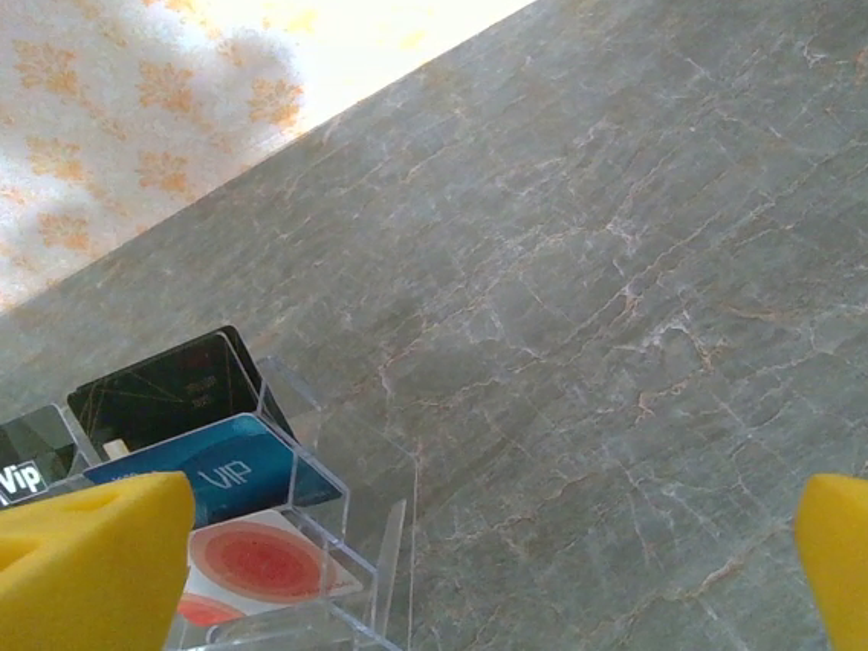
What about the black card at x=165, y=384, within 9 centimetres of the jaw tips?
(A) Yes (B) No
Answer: B
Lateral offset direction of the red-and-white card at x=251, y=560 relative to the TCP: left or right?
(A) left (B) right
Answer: A
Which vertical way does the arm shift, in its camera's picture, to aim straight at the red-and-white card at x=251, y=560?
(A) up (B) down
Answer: B
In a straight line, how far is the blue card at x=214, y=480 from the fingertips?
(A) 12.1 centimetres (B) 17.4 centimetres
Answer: B
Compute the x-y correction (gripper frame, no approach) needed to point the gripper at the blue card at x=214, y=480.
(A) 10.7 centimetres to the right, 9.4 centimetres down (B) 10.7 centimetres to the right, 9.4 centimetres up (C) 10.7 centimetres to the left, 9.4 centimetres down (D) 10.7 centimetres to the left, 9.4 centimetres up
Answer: C
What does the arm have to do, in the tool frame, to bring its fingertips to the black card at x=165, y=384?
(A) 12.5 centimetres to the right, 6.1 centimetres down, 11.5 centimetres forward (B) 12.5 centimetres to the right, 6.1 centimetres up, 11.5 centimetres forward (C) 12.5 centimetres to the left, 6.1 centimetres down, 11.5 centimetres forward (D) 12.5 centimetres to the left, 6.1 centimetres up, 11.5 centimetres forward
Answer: C
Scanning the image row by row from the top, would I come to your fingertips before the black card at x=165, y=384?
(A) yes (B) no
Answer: B
